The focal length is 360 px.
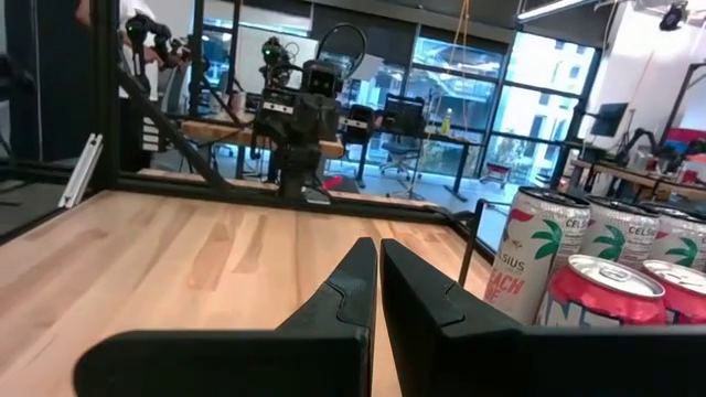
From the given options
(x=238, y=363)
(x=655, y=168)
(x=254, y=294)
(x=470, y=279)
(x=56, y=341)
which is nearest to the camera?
(x=238, y=363)

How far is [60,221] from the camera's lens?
490 mm

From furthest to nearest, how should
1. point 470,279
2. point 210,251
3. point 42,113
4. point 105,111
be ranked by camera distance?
point 42,113 → point 105,111 → point 470,279 → point 210,251

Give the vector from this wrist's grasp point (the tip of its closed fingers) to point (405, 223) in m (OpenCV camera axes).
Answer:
(0.102, 0.039, 0.626)

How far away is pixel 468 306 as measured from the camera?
0.065 metres

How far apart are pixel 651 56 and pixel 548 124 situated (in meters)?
1.102

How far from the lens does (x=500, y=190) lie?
435.7cm

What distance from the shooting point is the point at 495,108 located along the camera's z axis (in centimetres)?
419.2

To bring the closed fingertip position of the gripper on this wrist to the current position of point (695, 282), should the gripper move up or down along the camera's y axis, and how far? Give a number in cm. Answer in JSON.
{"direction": "down", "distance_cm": 3.9}

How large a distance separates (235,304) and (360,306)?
353 millimetres

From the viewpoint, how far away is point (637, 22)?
12.217 feet

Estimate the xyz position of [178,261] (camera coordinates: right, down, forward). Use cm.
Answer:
(-21.4, 8.3, 44.2)

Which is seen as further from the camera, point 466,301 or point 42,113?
point 42,113

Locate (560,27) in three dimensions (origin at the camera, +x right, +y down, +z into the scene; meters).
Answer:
(2.379, -1.904, 4.000)

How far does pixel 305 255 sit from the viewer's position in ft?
1.706

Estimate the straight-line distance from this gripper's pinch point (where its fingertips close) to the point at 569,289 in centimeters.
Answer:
18.2

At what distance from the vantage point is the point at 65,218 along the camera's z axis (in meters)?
0.499

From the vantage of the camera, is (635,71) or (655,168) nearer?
(655,168)

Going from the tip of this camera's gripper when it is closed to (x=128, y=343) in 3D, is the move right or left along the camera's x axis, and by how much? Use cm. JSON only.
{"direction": "left", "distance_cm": 3.2}

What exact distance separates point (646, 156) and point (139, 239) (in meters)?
3.598

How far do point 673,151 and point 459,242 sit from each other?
3187 mm

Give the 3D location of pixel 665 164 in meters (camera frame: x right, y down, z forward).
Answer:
(2.492, -0.241, 2.793)

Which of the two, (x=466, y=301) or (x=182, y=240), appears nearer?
(x=466, y=301)

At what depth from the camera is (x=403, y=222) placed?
74.3 centimetres

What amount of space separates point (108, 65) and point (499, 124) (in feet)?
14.017

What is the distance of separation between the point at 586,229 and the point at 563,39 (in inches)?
186.59

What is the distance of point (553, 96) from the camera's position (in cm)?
419.8
